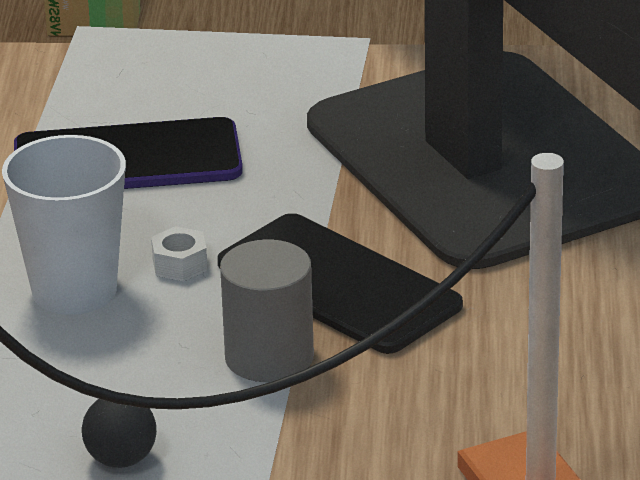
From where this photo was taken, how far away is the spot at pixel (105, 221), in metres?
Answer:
1.73 m
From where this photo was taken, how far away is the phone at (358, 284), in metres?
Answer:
1.77 m
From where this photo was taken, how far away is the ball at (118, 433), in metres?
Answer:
1.61 m
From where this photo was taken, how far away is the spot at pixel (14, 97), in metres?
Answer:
1.99 m
